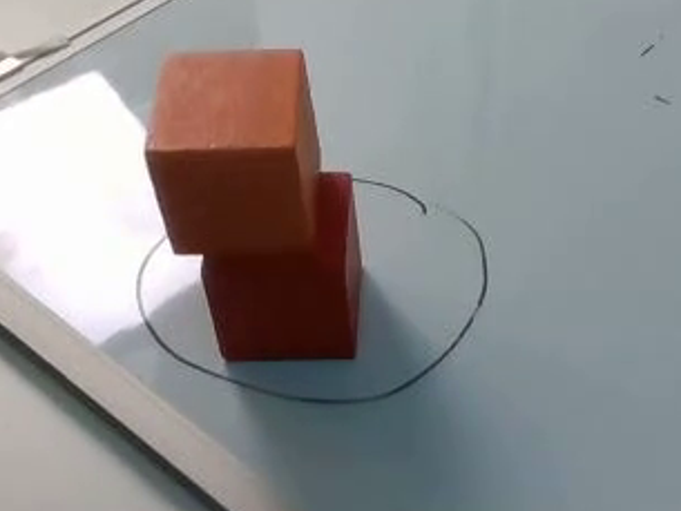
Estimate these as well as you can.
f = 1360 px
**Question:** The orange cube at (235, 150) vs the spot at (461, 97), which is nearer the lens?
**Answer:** The orange cube at (235, 150).

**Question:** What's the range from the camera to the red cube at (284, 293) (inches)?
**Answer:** About 19.0 inches.

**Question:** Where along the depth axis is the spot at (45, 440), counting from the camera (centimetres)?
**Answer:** About 49.7 centimetres.

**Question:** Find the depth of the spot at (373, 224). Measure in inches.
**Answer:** About 21.8 inches.

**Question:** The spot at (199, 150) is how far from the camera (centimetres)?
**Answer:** About 43.9 centimetres.

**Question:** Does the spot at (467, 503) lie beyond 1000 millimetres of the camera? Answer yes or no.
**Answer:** No.

